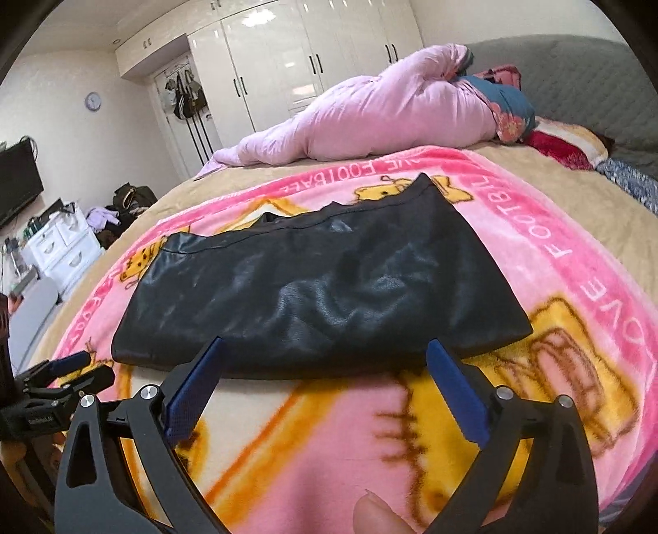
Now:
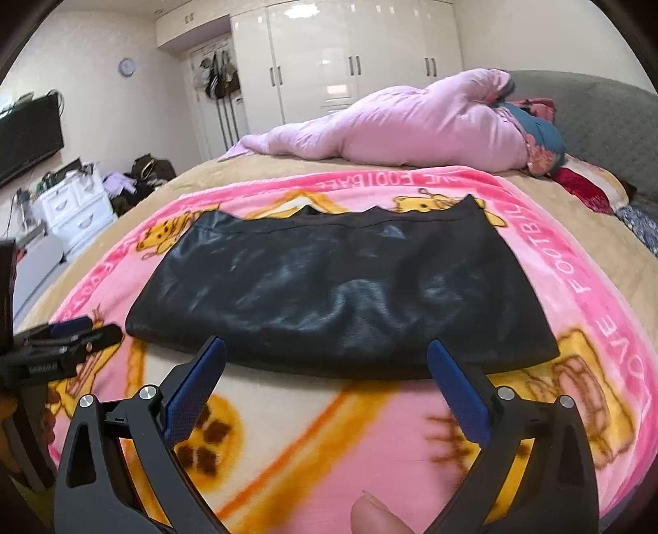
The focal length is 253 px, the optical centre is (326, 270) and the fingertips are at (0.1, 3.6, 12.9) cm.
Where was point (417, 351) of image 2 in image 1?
[360, 347]
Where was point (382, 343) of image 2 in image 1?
[320, 342]
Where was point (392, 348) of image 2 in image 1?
[330, 347]
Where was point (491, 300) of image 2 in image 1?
[441, 282]
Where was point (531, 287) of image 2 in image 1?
[494, 261]
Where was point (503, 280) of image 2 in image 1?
[456, 258]
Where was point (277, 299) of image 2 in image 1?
[228, 309]
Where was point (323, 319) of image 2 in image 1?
[265, 323]
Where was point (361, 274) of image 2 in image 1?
[302, 274]
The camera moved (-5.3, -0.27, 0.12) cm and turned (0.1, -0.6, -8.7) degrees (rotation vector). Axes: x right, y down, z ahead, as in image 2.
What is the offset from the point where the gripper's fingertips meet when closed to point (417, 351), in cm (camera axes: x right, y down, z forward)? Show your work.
In image 1: (360, 347)
Lens distortion: too large to triangulate
Estimated depth ≈ 17.6 cm
Right of the camera ≈ 6.8 cm
Down from the camera ≈ 6.1 cm
From the fingertips = (right, down, depth) - fingertips = (6.8, 6.1, 17.6) - (0.1, 3.6, 12.9) = (6.7, 2.5, 4.7) cm
If I closed now, would that point be between the fingertips? no
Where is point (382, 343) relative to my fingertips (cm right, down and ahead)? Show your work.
In image 1: (320, 342)
Lens distortion: small
Without the rotation = (320, 342) rotated by (-0.1, 0.6, 8.7) degrees = (312, 341)
Shift in x = 312 - 382 = -70 px
Pixels from centre = 312 - 326 = -14 px
Depth = (focal length · move right - pixels from centre · move ahead) / shift = (253 · (-5.3) - (-14) · 0.12) / (-70) = (-1340.9 - (-1.68)) / (-70) = -1339.22 / (-70) = 19.1 cm
Right of the camera ≈ 4.4 cm
Down from the camera ≈ 5.8 cm
From the fingertips = (right, down, depth) - fingertips = (4.4, 5.8, 19.1) - (0.1, 3.6, 12.9) = (4.3, 2.2, 6.2) cm
If I closed now, would that point be between the fingertips? no
